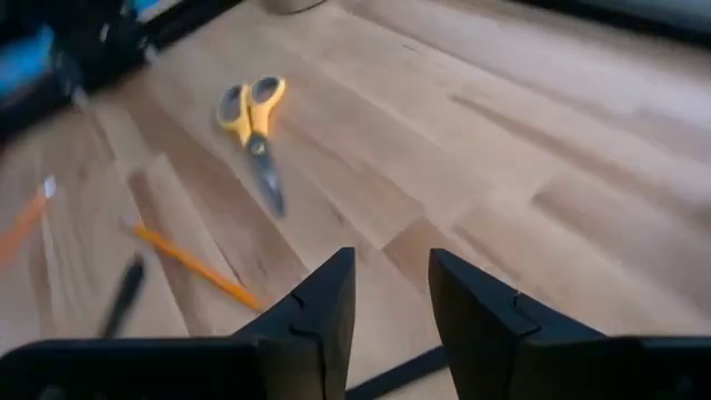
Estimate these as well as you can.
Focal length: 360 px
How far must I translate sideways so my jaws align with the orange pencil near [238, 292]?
left: 9.7 cm
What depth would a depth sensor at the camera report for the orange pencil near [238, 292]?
24.8 cm
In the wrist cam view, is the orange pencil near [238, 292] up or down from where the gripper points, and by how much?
down: 9.0 cm
